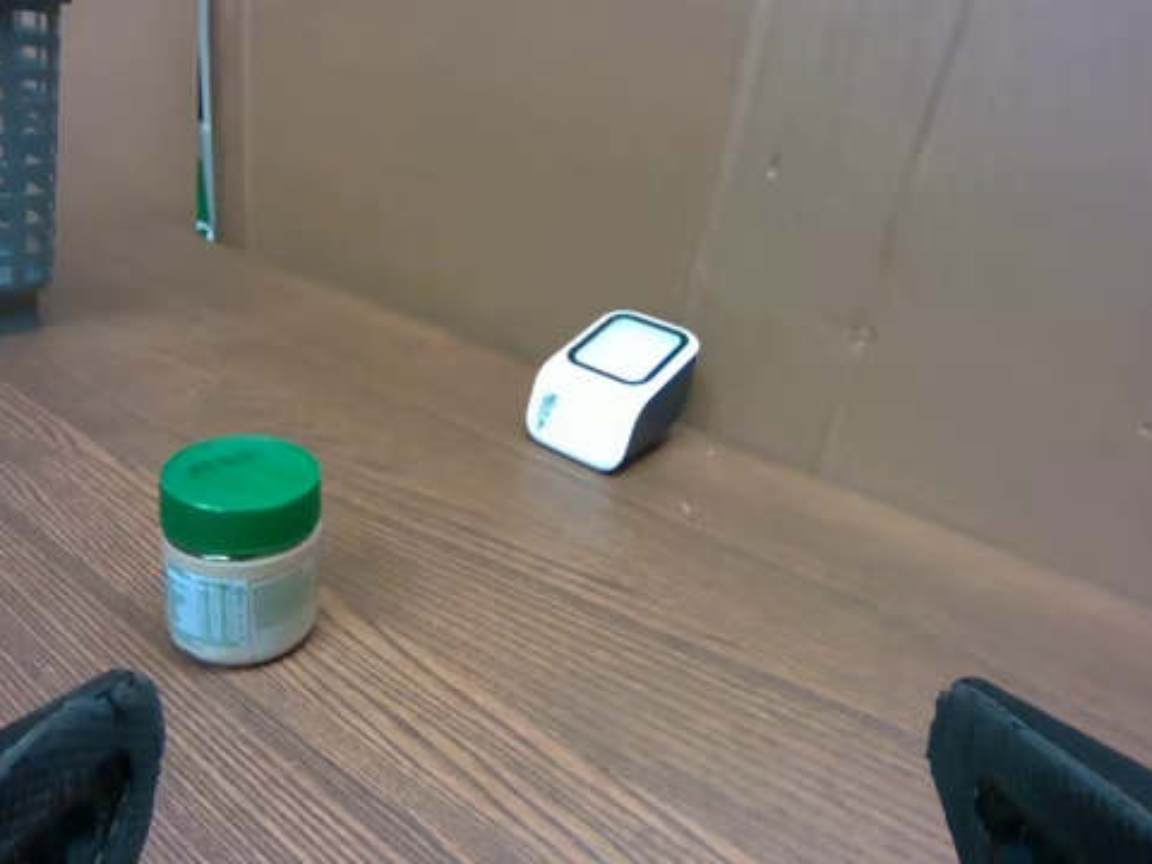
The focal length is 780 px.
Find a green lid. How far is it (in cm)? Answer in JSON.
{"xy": [243, 478], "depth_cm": 33.0}
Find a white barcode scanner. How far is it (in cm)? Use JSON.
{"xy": [615, 380], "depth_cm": 57.4}
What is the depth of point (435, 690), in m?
0.35
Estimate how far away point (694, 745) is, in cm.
34.9
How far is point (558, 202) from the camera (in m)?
0.72
